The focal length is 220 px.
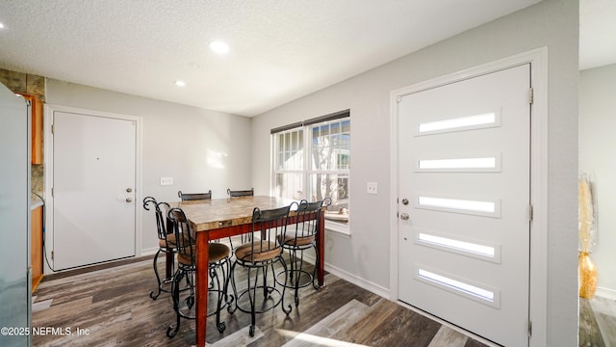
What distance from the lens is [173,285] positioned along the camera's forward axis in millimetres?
2135

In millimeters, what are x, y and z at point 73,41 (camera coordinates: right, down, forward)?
(-2127, -1192, 2035)

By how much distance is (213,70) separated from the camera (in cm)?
262

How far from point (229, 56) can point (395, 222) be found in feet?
7.86

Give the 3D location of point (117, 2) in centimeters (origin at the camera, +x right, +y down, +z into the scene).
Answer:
(-132, -119, 156)

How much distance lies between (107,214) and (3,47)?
2099 millimetres

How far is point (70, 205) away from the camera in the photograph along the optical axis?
3002mm

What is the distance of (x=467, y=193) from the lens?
184cm

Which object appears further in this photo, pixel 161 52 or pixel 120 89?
pixel 120 89

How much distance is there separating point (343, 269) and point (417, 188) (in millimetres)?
1421

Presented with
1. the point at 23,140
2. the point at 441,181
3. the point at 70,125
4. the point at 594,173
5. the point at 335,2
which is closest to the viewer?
the point at 23,140

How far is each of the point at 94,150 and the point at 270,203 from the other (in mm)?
2687

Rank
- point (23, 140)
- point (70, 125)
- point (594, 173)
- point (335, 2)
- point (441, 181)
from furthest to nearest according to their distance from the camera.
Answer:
point (70, 125) → point (594, 173) → point (441, 181) → point (335, 2) → point (23, 140)

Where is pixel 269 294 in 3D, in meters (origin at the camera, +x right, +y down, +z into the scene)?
(-0.41, 1.30, 2.42)

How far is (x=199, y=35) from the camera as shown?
6.32 feet

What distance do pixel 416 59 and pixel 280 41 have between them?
1.31 m

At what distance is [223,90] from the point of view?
3.22m

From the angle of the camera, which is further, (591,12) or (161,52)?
(161,52)

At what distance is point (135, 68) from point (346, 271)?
3.46 m

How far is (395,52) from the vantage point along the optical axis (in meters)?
2.19

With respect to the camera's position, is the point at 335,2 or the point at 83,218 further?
the point at 83,218

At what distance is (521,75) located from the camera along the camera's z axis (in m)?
1.62

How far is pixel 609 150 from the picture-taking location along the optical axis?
7.51 feet
